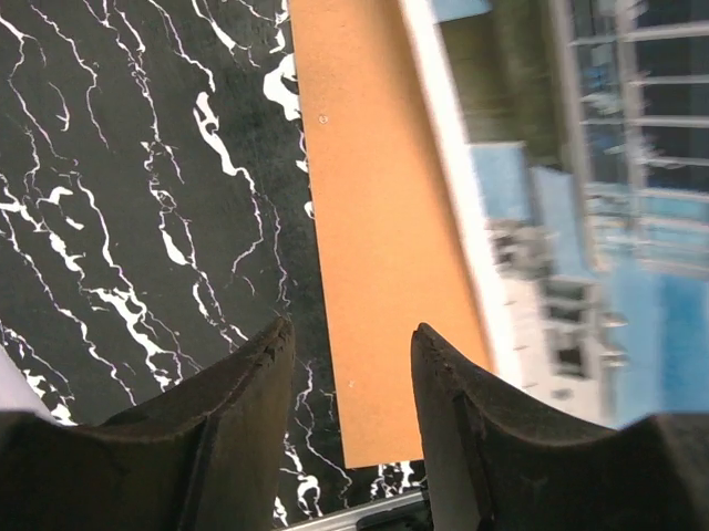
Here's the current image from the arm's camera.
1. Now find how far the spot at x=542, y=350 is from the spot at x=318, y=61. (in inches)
9.4
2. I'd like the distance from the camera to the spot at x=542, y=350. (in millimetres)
331
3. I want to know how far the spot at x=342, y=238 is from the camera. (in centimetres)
32.8
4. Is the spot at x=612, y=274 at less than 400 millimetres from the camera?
Yes
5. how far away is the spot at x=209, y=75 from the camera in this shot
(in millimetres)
284
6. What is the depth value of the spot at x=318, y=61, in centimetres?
28.3
